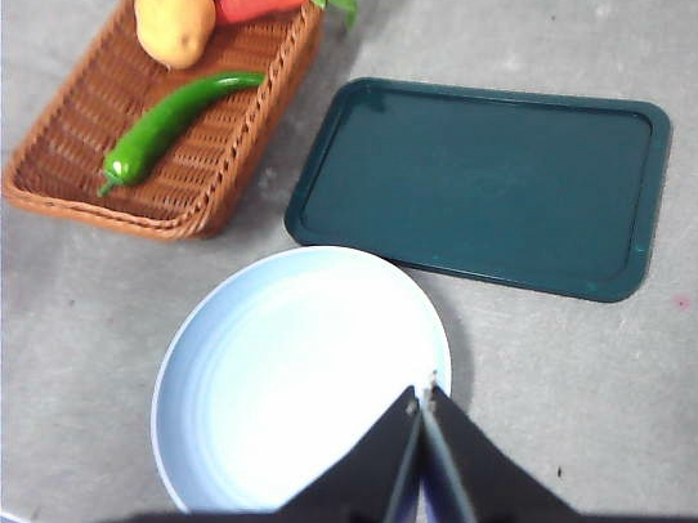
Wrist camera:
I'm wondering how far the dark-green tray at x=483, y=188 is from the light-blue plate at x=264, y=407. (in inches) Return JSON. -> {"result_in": 8.7}
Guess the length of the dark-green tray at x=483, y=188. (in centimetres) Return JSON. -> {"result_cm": 27.0}
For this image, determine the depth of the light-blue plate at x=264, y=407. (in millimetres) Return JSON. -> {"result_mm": 394}
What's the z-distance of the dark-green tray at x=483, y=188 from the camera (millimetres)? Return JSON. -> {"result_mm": 430}
